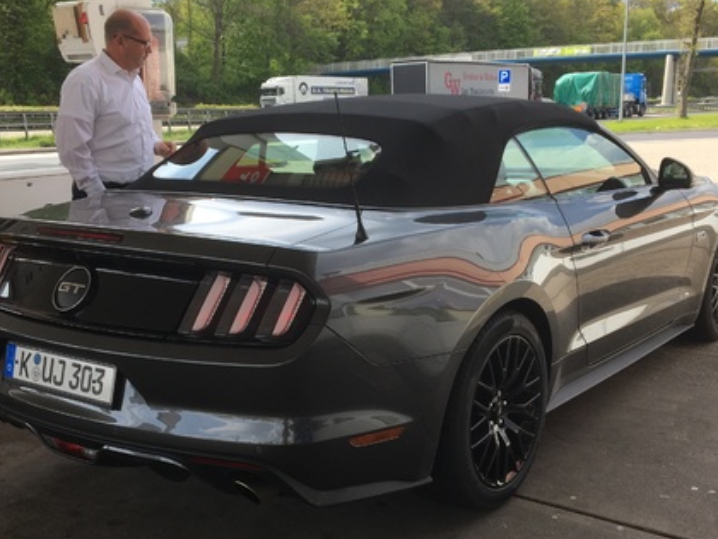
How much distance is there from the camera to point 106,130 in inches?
185

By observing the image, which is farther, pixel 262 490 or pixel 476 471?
pixel 476 471

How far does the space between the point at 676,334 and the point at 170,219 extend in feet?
10.3

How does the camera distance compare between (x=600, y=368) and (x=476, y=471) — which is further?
(x=600, y=368)

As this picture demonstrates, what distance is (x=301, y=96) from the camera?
43194 millimetres

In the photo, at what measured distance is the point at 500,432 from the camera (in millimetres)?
3189

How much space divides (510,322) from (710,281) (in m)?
2.52

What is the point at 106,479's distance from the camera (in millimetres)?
3571

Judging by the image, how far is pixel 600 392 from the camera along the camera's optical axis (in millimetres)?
4522

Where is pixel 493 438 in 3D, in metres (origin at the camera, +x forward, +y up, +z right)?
(3.16, -0.63, 0.50)

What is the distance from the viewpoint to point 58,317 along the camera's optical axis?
2.81m

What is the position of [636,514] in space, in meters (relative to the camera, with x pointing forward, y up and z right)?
(3.14, -0.91, 1.04)

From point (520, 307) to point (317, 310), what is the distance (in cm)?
108

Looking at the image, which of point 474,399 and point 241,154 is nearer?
point 474,399

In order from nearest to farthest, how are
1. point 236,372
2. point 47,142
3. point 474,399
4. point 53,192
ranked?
point 236,372, point 474,399, point 53,192, point 47,142

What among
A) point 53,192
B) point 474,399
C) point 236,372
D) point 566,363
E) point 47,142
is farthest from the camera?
point 47,142

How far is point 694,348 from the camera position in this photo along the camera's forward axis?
17.2 ft

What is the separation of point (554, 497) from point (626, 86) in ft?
213

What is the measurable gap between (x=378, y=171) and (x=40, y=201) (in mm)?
3387

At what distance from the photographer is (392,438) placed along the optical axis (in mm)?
2654

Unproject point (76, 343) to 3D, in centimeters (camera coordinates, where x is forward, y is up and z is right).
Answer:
(271, -23, -90)

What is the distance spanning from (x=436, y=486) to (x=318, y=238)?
40.9 inches

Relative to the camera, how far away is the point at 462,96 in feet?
13.0
